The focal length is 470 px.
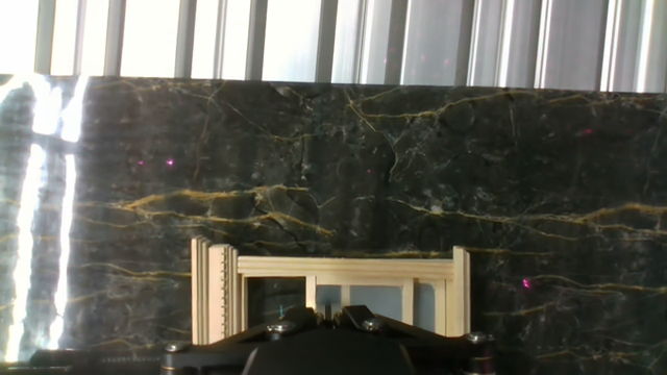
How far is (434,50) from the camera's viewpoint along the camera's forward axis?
27.0cm

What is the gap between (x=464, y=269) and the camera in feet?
0.82

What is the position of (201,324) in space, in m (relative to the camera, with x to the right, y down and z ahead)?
(-0.071, 0.074, 0.249)

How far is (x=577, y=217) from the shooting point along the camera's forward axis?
27.1 cm

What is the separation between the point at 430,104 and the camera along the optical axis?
0.27m

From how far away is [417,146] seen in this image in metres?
0.27

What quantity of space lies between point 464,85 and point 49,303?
26.8cm

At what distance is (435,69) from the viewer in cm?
27.1

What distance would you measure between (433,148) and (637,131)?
0.12 metres

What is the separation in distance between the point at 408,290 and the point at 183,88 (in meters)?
0.17

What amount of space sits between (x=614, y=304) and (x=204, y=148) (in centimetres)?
25.2

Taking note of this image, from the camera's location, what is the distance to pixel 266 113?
268 mm

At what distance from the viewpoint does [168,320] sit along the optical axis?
0.27 m

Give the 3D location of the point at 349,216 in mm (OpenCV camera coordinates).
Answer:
(7, 19, 271)

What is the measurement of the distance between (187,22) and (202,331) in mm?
171

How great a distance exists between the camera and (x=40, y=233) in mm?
268

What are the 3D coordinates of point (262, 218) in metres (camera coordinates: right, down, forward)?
(-0.043, 0.020, 0.270)

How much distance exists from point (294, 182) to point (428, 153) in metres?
0.08
